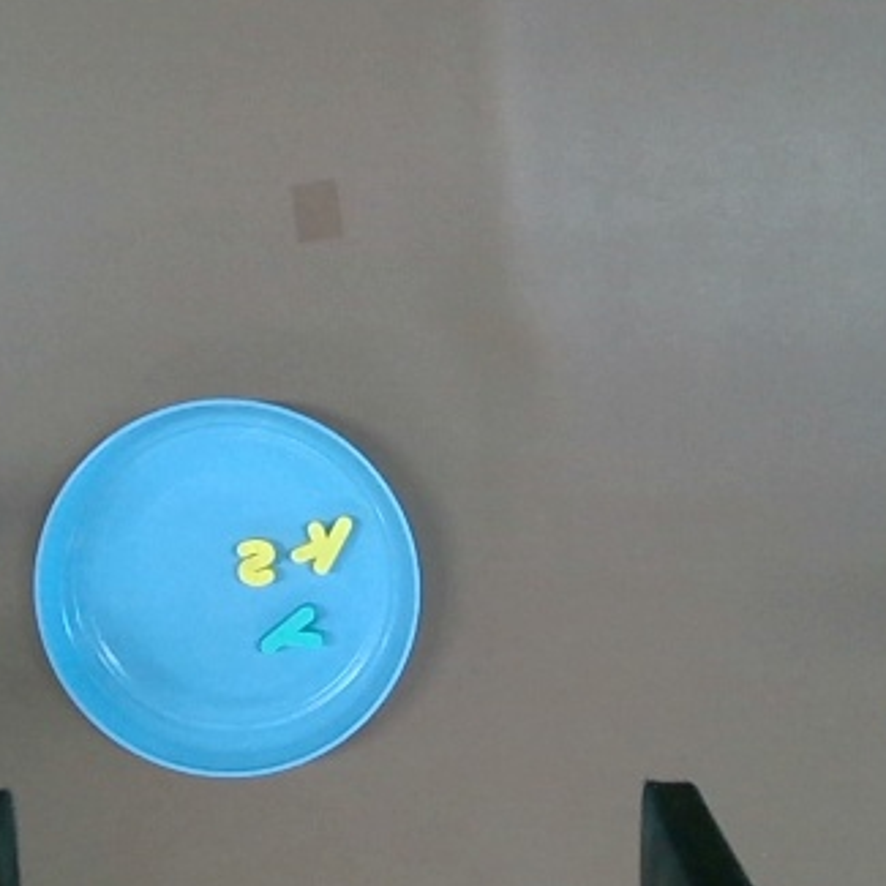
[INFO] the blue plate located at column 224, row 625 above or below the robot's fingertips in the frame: above
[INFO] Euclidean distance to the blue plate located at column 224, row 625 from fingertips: 41.0 centimeters
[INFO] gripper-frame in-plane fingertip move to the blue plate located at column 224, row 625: left 8.4 centimeters, then down 8.9 centimeters
